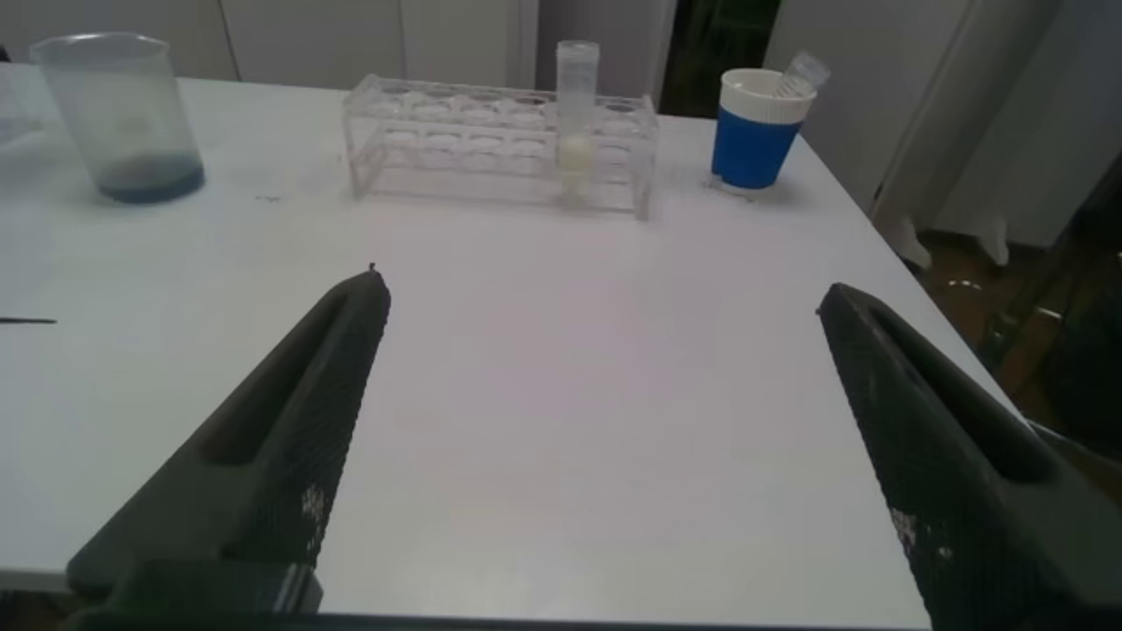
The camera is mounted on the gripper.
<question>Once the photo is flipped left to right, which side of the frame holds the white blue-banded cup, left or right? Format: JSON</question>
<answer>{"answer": "left"}</answer>
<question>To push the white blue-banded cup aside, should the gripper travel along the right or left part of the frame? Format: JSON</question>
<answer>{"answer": "right"}</answer>
